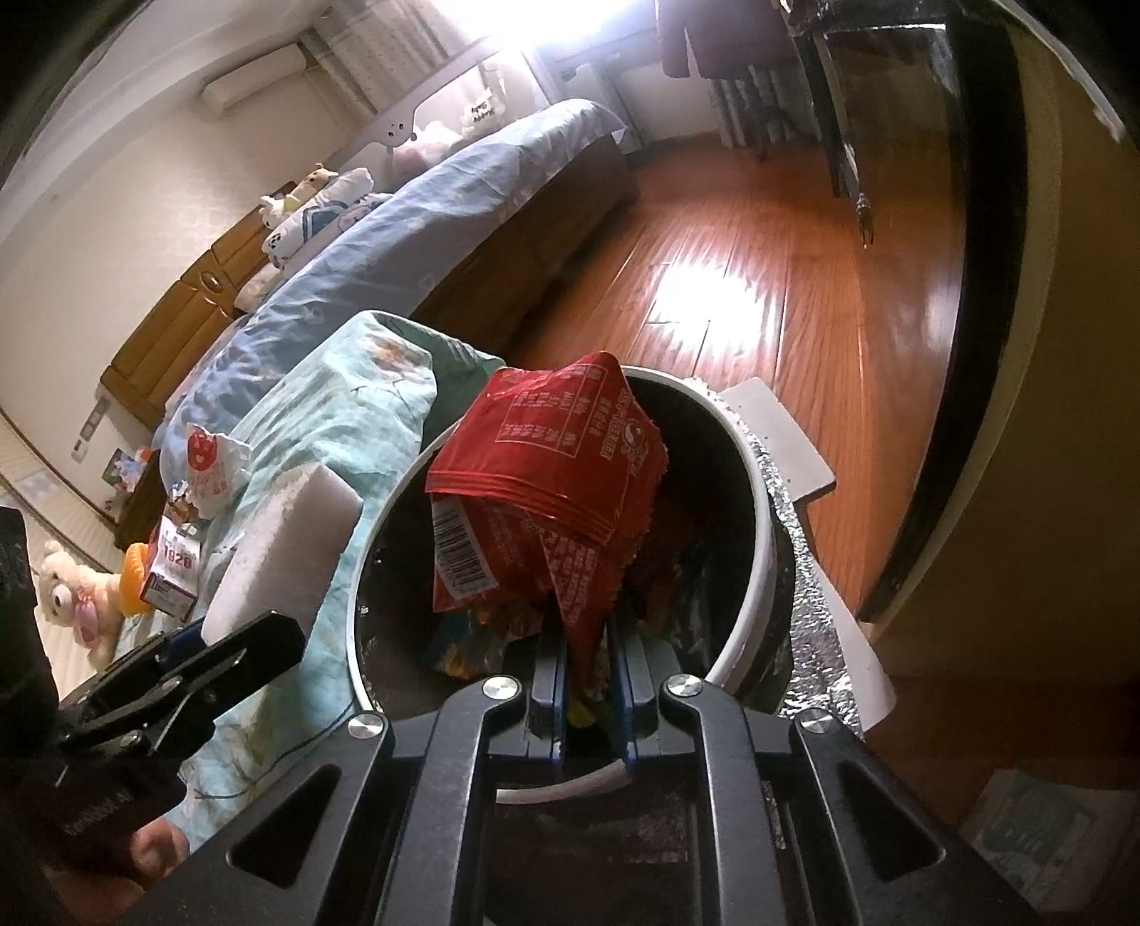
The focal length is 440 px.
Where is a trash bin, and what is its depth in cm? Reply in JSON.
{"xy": [714, 471], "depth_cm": 18.9}
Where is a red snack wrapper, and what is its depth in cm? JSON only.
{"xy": [548, 474], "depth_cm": 10.0}
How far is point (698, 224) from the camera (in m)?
1.203
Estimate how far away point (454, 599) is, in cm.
12.4
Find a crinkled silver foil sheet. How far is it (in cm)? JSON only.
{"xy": [821, 679], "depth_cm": 28.4}
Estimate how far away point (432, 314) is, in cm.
87.6
